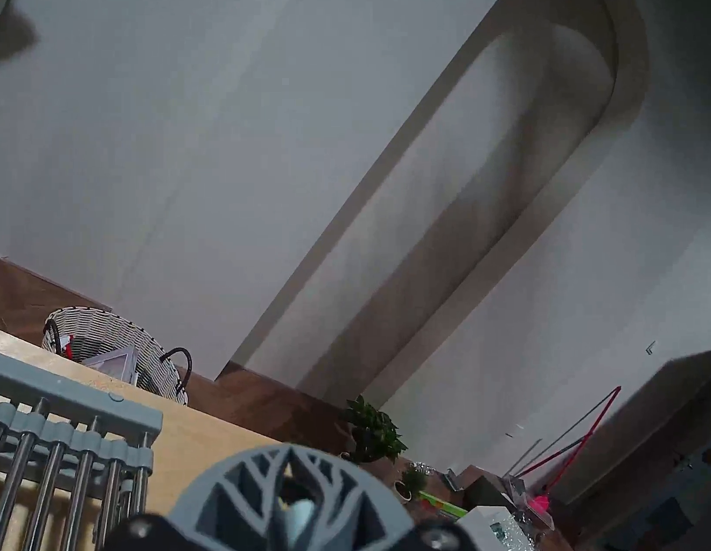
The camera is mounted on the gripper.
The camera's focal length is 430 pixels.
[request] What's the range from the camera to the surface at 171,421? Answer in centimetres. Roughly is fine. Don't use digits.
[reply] thirty-seven centimetres
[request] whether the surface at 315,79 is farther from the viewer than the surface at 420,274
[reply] no
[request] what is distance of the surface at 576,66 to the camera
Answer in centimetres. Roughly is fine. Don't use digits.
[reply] one hundred seventy-seven centimetres
